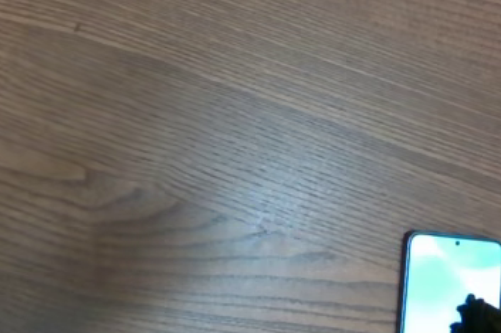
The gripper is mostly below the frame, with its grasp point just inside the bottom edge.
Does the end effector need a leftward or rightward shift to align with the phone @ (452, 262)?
right
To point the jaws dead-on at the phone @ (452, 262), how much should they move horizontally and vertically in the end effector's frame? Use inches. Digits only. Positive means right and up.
[6.9, -5.5]
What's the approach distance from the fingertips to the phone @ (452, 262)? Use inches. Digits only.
7.8
